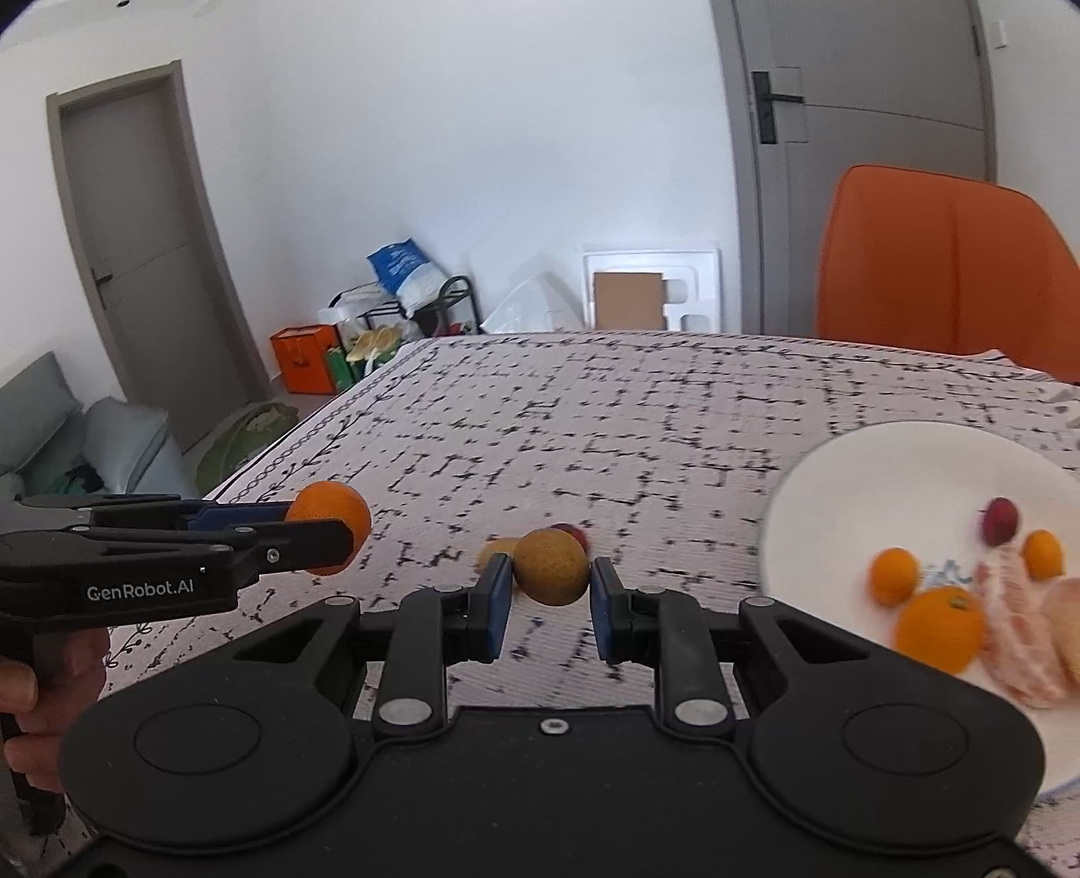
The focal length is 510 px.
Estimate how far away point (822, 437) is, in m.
0.29
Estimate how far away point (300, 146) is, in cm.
176.8
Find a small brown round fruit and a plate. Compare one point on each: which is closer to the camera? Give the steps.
Small brown round fruit: pixel (549, 559), depth ≈ 12.8 cm
Plate: pixel (912, 485), depth ≈ 21.4 cm
Compare the depths: 12.8 < 21.4
Answer: small brown round fruit
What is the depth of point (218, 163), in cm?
189.7
